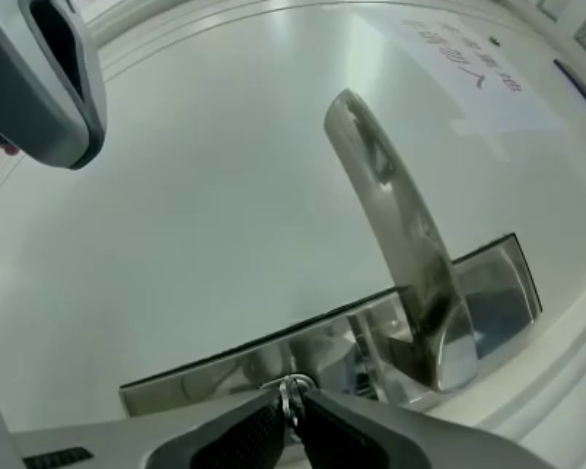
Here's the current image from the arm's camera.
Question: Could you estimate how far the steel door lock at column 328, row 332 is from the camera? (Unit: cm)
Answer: I'd estimate 12.4 cm.

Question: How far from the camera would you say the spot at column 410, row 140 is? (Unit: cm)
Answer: The camera is 17.6 cm from the spot at column 410, row 140.

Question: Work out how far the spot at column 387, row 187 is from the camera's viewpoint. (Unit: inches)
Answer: 3.4 in.

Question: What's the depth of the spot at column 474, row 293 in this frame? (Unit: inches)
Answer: The depth is 4.9 in.

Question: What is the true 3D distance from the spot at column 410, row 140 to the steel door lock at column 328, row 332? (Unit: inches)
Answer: 6.8 in or so.

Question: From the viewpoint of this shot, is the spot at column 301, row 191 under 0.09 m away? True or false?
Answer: false

